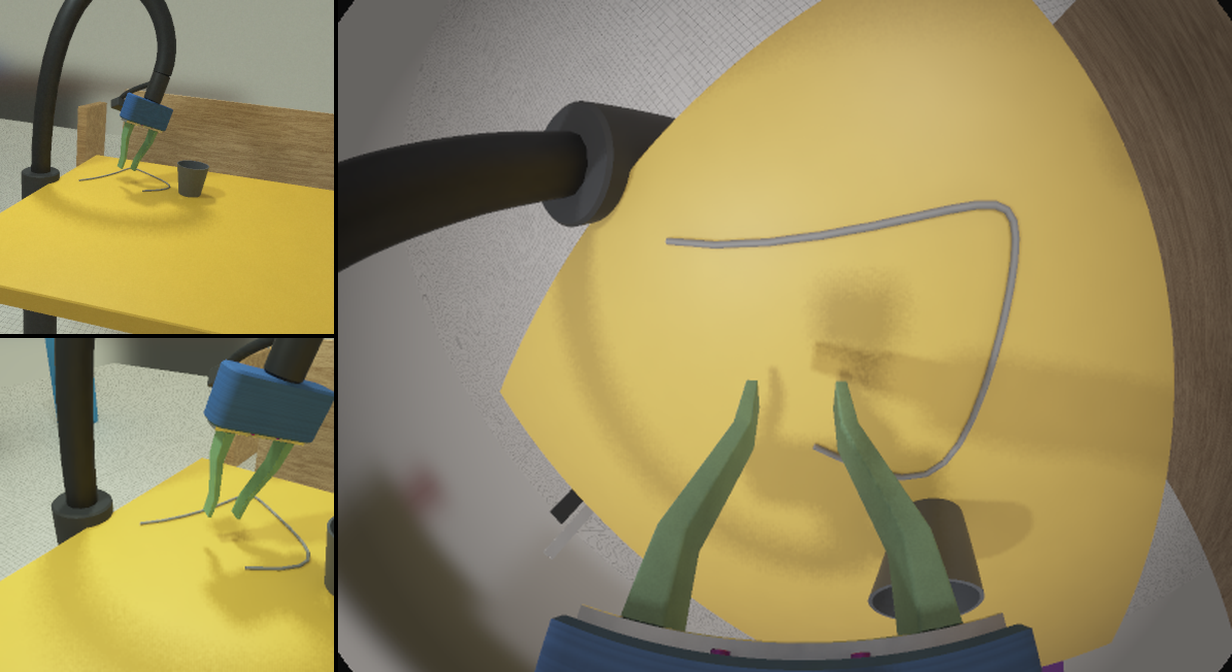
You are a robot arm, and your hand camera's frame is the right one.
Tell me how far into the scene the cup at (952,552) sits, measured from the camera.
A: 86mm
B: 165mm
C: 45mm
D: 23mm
B
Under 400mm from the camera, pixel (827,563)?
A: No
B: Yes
B
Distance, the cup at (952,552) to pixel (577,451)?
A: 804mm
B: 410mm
B
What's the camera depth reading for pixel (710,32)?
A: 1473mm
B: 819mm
B
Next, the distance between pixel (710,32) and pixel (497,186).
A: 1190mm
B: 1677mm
A
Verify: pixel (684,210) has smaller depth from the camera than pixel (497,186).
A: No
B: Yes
A
